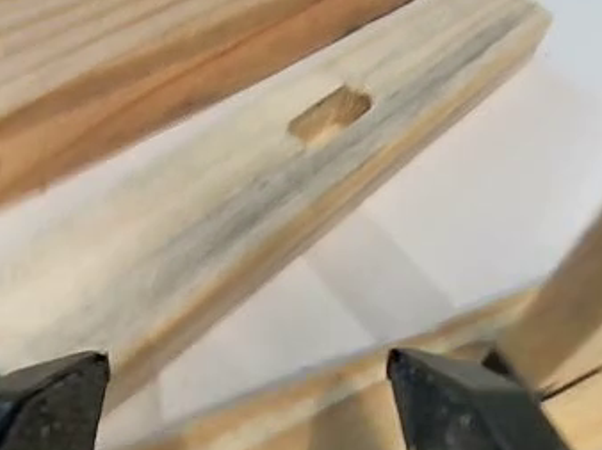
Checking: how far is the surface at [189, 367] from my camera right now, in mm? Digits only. 121
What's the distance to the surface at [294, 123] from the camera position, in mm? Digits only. 163
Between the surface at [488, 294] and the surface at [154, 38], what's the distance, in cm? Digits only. 11.5
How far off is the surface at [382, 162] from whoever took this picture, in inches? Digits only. 6.4
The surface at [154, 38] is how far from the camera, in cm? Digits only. 16.0
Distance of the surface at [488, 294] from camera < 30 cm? Yep.
